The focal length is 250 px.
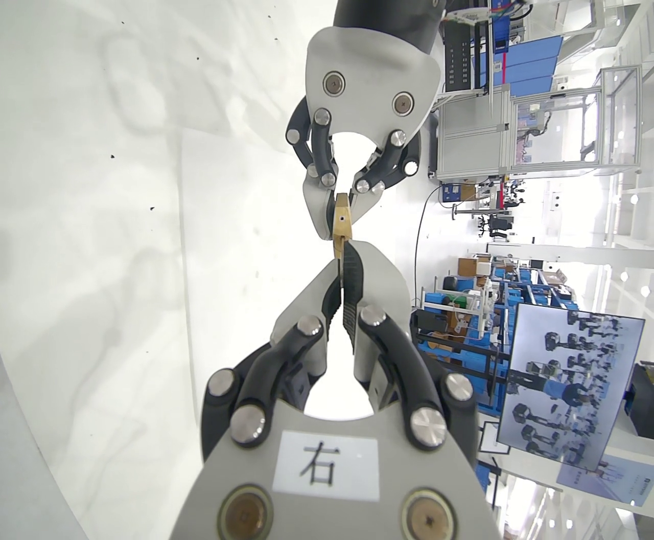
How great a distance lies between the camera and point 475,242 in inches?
249.11

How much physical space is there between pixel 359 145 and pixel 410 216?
7.786 feet

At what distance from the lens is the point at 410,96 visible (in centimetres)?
13.1

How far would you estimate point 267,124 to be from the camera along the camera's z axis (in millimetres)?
278

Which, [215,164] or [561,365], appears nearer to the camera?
[215,164]

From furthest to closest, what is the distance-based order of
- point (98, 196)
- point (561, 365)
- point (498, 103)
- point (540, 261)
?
point (540, 261)
point (498, 103)
point (561, 365)
point (98, 196)

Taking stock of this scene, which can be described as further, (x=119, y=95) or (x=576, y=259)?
(x=576, y=259)

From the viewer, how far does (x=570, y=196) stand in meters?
5.17

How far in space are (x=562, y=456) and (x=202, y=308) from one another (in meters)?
3.31

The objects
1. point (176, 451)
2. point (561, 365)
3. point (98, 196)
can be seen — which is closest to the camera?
point (98, 196)

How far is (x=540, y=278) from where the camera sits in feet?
17.22

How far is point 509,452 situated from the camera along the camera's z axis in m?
2.31

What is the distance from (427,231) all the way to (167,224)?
10.733 feet

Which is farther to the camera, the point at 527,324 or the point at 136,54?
the point at 527,324

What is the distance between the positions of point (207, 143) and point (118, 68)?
85 mm

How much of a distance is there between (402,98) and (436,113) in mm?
3600

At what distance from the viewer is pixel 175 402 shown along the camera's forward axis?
8.81 inches

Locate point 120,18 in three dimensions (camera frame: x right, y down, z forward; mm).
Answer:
(-165, -186, 161)

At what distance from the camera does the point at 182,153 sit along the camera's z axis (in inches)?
8.35

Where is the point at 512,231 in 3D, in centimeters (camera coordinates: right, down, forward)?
(465.6, -63.9, 608.3)

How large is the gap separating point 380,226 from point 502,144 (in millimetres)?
2882

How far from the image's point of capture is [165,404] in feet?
0.71

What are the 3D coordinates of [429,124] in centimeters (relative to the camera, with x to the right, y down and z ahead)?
(117.9, -159.0, 285.7)
